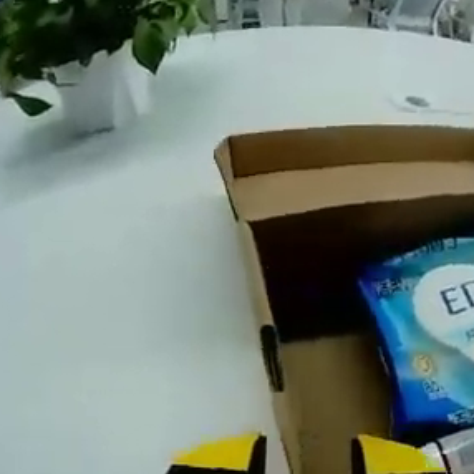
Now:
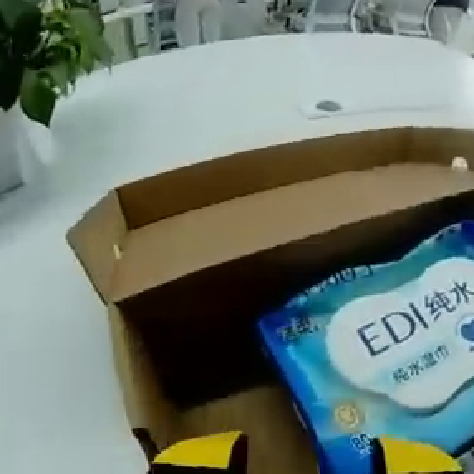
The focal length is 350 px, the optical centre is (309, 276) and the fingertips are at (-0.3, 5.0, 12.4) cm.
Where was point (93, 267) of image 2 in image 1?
[229, 186]
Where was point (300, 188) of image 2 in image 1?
[397, 166]
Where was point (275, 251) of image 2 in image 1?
[380, 208]
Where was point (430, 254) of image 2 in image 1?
out of view
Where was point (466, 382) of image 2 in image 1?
out of view
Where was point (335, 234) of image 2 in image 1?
[429, 203]
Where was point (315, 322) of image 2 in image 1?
[406, 282]
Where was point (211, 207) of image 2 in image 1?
[315, 170]
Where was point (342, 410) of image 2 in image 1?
[420, 359]
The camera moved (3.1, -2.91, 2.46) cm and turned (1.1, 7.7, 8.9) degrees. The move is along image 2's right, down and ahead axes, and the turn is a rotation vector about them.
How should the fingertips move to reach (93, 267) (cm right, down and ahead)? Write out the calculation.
Match in image 1: (229, 186)
Lens distortion: too large to triangulate
Depth ~ 14.3 cm
Right of the camera ~ -10.2 cm
Down from the camera ~ -0.4 cm
Offset = (right, down, depth) - fingertips = (-10.2, -0.4, 14.3) - (-0.3, 5.0, 12.4) = (-9.9, -5.4, 1.9) cm
Between the fingers? no
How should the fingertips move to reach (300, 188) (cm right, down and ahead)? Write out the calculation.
Match in image 1: (397, 166)
Lens distortion: too large to triangulate
Depth ~ 29.2 cm
Right of the camera ~ -0.8 cm
Down from the camera ~ -7.6 cm
Offset = (right, down, depth) - fingertips = (-0.8, -7.6, 29.2) - (-0.3, 5.0, 12.4) = (-0.5, -12.6, 16.8) cm
Between the fingers? no
